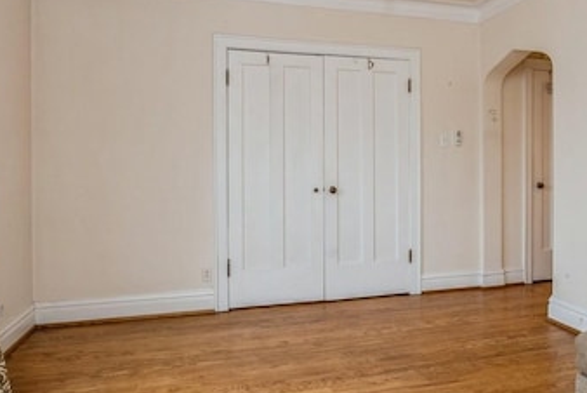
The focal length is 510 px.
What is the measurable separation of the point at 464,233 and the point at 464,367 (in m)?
1.99

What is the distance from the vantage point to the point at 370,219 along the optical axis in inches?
180

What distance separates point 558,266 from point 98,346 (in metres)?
3.32

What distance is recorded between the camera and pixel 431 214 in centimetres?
467

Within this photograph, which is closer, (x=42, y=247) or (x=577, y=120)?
(x=577, y=120)

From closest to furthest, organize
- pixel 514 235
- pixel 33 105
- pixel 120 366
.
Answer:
pixel 120 366
pixel 33 105
pixel 514 235

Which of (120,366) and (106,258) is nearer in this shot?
(120,366)

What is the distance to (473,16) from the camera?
4592mm

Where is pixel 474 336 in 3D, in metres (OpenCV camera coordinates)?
(1.29, 0.98, 3.47)

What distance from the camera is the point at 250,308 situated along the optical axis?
14.6 ft

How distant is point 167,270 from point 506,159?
324cm

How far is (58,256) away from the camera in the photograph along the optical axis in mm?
4173

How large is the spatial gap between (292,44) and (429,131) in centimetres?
148

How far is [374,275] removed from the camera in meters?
4.61

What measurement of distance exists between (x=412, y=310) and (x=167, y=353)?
1.91m

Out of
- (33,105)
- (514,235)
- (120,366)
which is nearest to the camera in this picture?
(120,366)

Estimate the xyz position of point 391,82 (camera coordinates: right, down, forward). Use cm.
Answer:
(92, -104, 452)

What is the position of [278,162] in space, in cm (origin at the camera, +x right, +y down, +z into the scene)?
(-10, -30, 440)

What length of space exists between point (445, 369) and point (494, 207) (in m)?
2.21

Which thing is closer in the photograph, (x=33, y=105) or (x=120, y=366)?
(x=120, y=366)

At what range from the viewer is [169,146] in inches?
167

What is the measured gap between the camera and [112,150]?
4.18m
